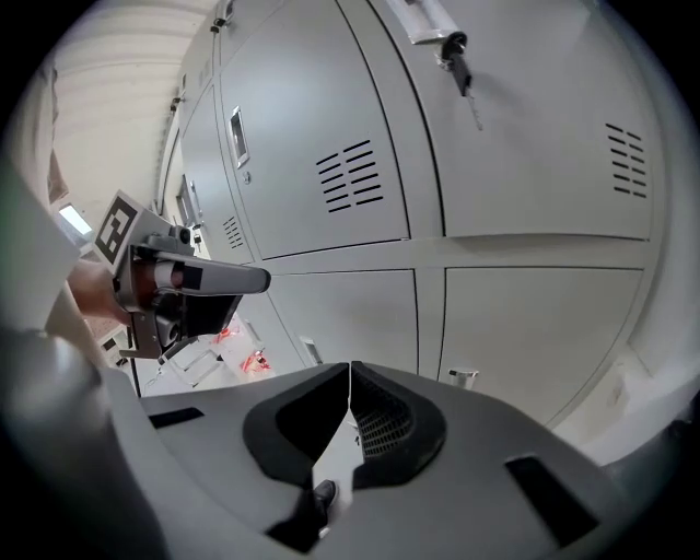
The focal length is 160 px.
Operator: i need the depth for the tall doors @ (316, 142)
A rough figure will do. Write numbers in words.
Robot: fifteen centimetres
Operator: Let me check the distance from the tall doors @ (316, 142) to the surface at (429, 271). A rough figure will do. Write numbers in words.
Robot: eighteen centimetres
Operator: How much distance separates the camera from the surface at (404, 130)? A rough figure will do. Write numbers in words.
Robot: eleven centimetres
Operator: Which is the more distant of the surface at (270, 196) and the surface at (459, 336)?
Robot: the surface at (270, 196)
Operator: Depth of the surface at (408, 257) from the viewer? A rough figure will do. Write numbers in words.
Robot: sixteen centimetres
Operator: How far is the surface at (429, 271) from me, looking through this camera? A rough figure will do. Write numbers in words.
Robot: sixteen centimetres
